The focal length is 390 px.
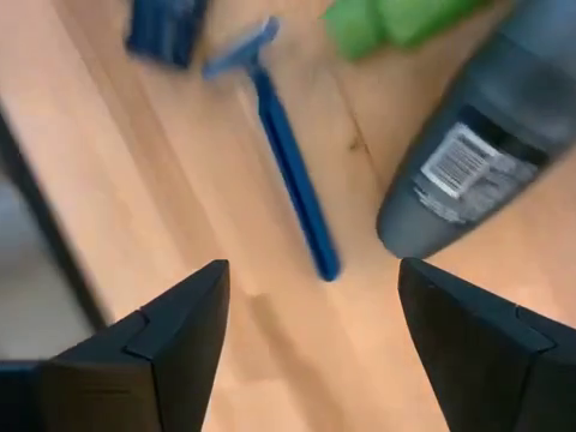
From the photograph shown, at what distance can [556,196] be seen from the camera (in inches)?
6.01

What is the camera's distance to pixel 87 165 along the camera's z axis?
21.9 centimetres

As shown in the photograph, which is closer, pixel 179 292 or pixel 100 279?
pixel 179 292

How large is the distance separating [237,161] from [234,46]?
0.052 meters

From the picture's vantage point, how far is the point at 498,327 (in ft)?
0.219

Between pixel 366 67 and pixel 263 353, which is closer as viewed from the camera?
pixel 366 67

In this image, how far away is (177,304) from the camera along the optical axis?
0.251 ft

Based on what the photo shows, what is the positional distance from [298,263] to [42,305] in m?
0.185

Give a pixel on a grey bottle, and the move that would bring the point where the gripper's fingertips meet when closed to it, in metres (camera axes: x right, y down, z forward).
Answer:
(503, 132), offset (0.058, -0.045, 0.014)

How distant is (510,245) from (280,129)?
110 mm

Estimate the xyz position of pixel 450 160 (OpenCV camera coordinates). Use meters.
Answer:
(0.056, -0.019, 0.135)

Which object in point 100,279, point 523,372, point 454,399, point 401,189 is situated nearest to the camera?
point 523,372

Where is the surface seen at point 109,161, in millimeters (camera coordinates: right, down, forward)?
(-98, -30, 213)

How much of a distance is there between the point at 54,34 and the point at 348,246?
0.189m

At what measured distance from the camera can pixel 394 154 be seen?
16.7cm

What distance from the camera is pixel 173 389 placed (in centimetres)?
6.6

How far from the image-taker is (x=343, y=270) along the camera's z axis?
187 millimetres

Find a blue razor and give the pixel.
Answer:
[288,156]

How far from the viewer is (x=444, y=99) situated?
141 millimetres
